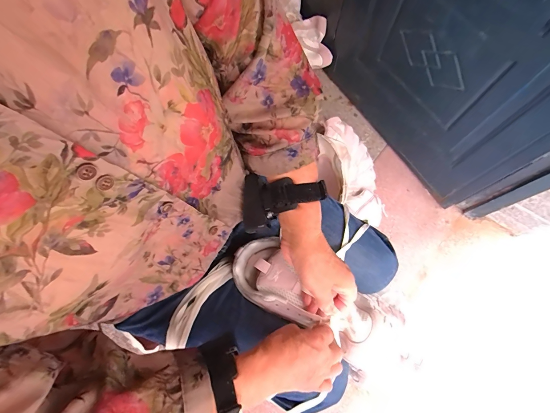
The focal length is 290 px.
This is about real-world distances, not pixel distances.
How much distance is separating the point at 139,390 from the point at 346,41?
0.99m

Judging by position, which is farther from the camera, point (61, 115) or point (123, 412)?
point (123, 412)

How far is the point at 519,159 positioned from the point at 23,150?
844 millimetres

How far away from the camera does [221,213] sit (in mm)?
339

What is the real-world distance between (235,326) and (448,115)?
71.2 cm

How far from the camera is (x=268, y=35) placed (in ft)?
0.81

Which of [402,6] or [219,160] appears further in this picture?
[402,6]

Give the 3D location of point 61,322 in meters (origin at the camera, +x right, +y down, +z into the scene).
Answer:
(-0.159, 0.087, 0.216)

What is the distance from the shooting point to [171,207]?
0.856 feet

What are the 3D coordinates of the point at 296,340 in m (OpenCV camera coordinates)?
(0.025, 0.153, 0.331)

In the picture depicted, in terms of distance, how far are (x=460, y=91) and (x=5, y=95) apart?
796 mm

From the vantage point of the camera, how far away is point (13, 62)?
133mm

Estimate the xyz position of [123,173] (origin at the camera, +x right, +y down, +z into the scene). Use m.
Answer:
(-0.104, -0.023, 0.200)

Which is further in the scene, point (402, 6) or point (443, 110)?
point (443, 110)

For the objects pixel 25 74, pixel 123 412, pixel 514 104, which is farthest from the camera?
pixel 514 104

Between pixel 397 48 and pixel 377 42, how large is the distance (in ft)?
0.25

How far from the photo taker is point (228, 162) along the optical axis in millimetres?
294

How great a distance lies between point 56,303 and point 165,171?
11.6 centimetres

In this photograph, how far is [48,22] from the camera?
0.14 metres

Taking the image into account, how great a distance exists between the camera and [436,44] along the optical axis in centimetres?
64.5

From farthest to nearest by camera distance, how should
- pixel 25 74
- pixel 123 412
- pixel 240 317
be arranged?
pixel 240 317
pixel 123 412
pixel 25 74

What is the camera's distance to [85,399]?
9.06 inches

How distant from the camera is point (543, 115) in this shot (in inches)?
22.16
